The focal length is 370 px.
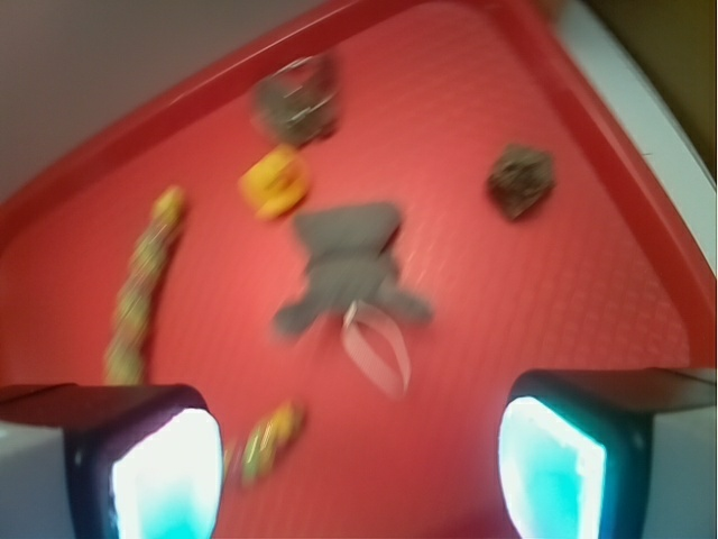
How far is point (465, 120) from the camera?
0.202 meters

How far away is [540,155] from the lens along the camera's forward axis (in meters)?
0.167

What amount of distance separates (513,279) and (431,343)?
52 mm

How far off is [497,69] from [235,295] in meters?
0.197

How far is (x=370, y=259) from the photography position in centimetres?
16.6

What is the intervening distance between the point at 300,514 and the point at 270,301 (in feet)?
0.360

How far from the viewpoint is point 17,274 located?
0.774 feet

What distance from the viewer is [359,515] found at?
0.581 ft

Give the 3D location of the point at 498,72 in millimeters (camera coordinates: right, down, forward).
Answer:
(90, -116, 204)

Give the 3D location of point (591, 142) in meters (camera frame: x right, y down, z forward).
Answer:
(0.131, -0.069, 0.184)

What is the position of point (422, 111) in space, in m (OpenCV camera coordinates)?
(0.046, -0.092, 0.206)

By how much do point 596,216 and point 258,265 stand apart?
180 millimetres

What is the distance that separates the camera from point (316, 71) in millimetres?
216

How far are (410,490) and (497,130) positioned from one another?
192mm

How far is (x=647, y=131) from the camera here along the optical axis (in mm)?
191

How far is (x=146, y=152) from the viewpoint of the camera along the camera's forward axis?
9.05 inches

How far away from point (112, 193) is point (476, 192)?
0.723 feet

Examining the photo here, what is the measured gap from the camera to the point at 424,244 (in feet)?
0.634
